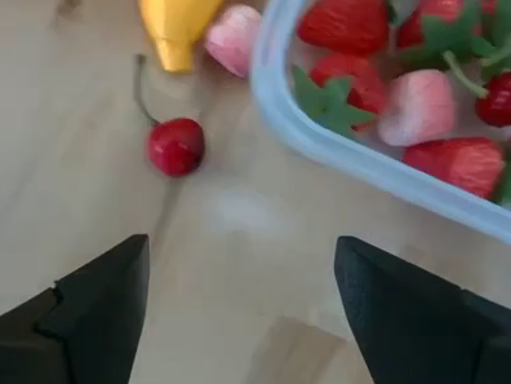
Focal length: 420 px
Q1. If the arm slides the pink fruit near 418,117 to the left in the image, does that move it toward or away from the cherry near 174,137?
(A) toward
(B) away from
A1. (A) toward

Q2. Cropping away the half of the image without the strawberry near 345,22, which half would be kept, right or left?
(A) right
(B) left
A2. (A) right

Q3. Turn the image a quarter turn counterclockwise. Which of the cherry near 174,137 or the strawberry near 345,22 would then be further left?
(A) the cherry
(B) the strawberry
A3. (B) the strawberry

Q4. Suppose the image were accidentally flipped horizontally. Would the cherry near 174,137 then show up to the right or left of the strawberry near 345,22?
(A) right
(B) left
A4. (A) right

